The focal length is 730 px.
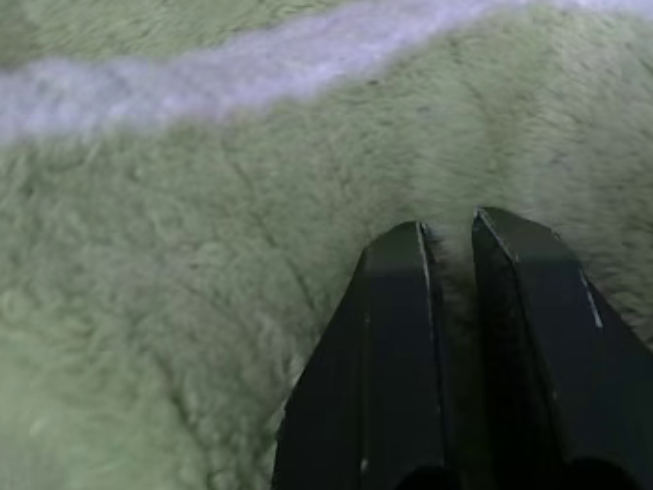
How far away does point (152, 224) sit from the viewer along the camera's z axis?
0.273ft

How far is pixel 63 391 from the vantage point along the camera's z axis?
7.0cm

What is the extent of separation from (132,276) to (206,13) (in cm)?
4.5

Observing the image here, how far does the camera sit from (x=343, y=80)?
10.0 cm

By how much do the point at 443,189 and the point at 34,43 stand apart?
0.057 m

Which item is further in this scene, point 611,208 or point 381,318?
point 611,208

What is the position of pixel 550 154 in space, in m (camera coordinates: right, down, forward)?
(0.030, -0.012, 0.097)

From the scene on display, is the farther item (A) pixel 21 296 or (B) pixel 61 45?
(B) pixel 61 45

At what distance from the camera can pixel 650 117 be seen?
0.097 meters

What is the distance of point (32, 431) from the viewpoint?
0.226 ft

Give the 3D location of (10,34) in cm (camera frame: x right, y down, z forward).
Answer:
(-4.2, -2.8, 9.7)

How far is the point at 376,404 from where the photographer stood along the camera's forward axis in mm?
62

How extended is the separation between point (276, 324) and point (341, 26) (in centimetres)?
4.7

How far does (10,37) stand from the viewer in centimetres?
9.6

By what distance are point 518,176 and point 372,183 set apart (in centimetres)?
2.0

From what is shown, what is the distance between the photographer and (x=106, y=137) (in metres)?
0.086

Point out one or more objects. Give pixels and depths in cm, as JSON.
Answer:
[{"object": "white edging", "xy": [258, 65], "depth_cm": 9.9}]
